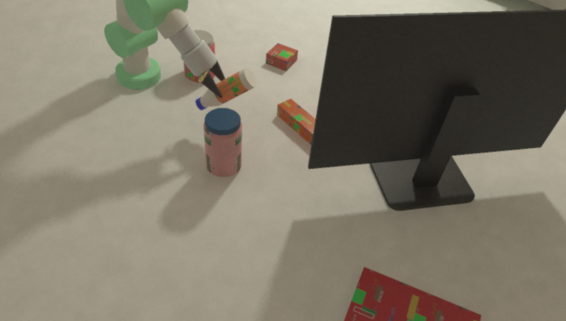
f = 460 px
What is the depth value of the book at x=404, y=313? 84.9 cm.
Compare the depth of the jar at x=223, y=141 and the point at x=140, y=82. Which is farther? The point at x=140, y=82.
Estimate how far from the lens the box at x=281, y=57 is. 137.1 cm.
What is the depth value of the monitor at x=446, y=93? 91.7 cm.
